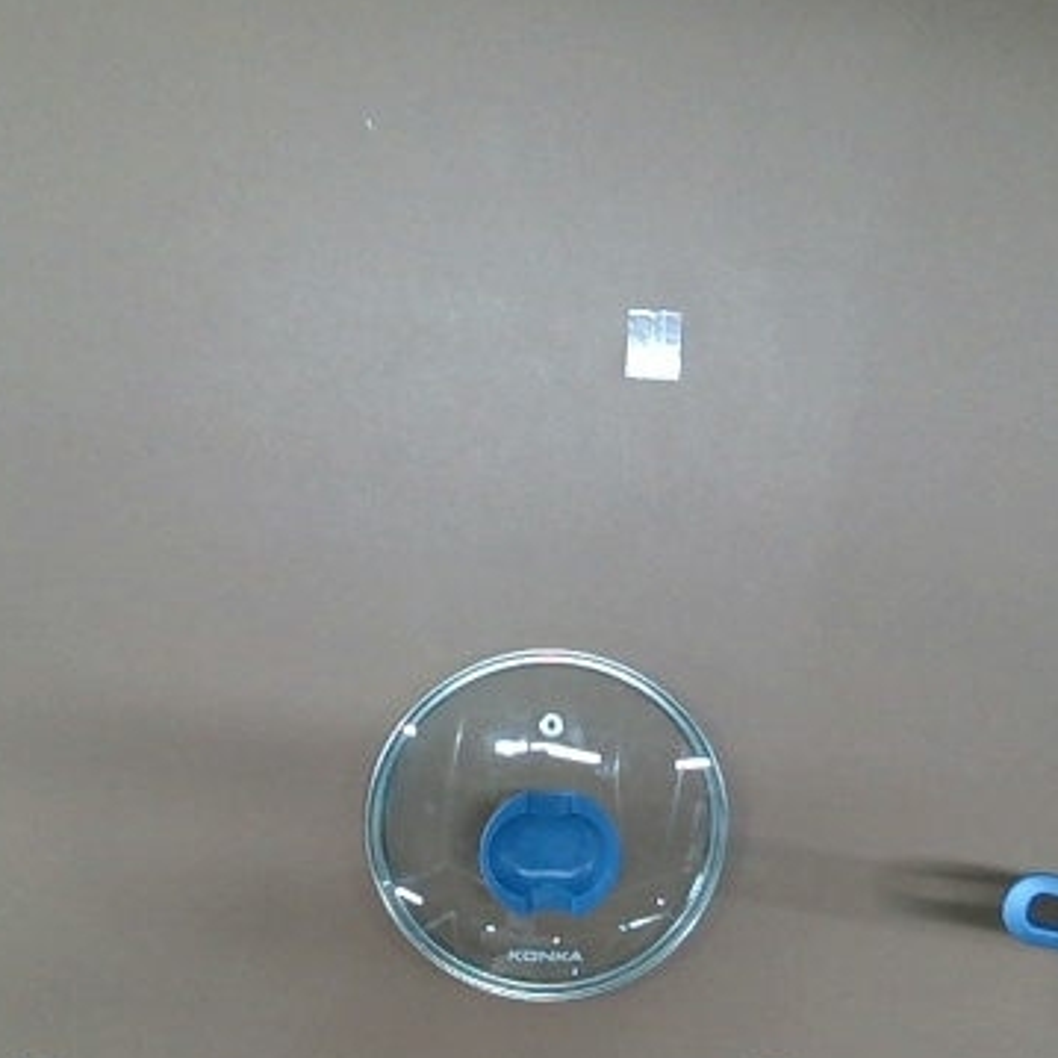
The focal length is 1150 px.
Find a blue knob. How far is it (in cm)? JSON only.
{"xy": [552, 841], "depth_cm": 50.6}
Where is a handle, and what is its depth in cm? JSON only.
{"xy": [1050, 912], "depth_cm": 47.2}
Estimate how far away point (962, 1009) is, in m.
0.556
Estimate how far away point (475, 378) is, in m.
0.517
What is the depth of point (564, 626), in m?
0.532
